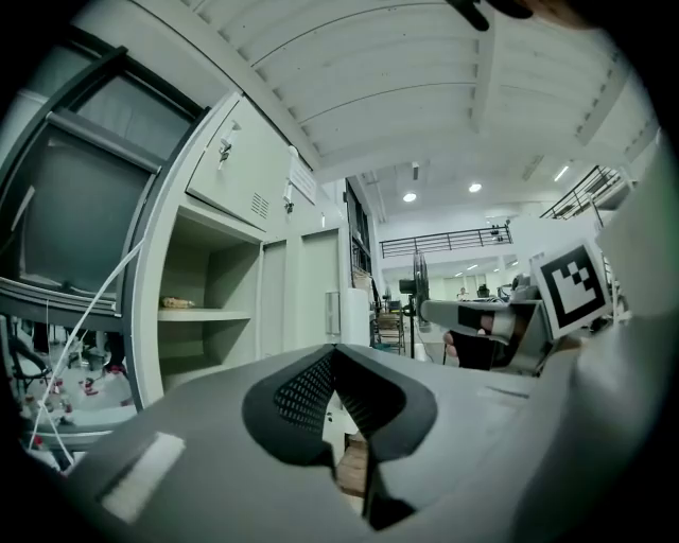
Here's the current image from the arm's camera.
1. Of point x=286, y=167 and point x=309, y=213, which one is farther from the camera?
Point x=309, y=213 is the more distant one.
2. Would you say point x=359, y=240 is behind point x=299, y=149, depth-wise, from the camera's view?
yes
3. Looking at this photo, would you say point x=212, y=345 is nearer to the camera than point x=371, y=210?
yes
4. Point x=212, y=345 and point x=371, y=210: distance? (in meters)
Close to 6.03 meters.
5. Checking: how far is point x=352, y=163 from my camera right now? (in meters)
Depth: 1.53 meters.
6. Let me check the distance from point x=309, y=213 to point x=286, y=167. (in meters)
About 0.22 meters, straight-line.
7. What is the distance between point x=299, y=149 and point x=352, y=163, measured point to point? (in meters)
Somewhere around 0.58 meters.
